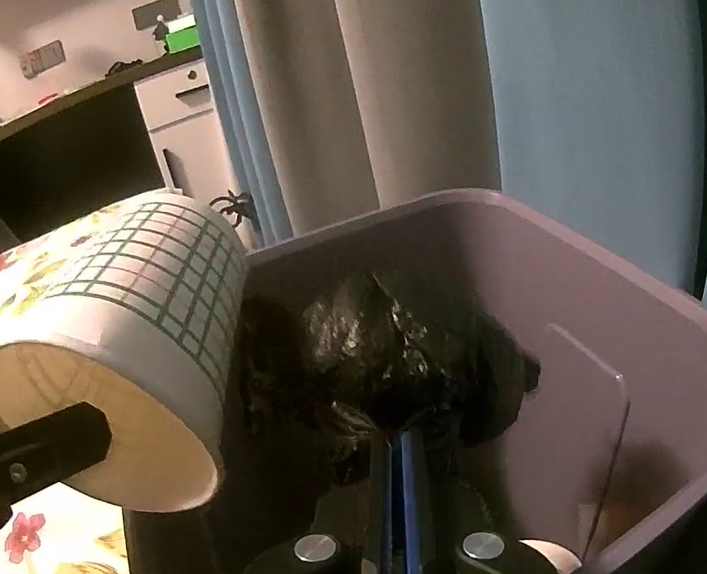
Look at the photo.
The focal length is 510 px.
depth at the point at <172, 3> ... 1.6 meters
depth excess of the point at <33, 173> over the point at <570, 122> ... 1.2 meters
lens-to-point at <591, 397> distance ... 0.3 meters
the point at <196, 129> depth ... 1.3 meters
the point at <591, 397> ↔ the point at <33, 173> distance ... 1.7 meters
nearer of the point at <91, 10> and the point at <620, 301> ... The point at <620, 301>
